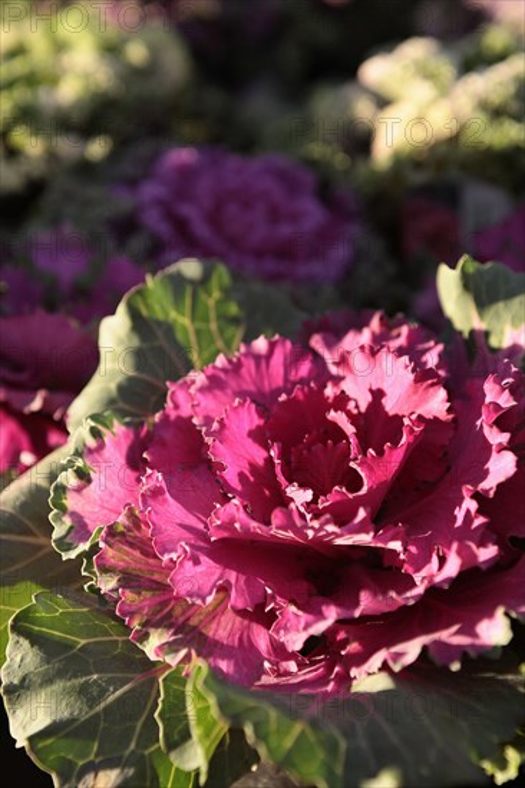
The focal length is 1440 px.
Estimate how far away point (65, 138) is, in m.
1.085
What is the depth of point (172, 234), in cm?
100.1
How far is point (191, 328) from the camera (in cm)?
69.5
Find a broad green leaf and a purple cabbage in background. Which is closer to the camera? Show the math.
Broad green leaf: at (178, 334), depth ≈ 69.3 cm
Purple cabbage in background: at (248, 214), depth ≈ 100.9 cm
Depths: 69.3 < 100.9
Closer: broad green leaf
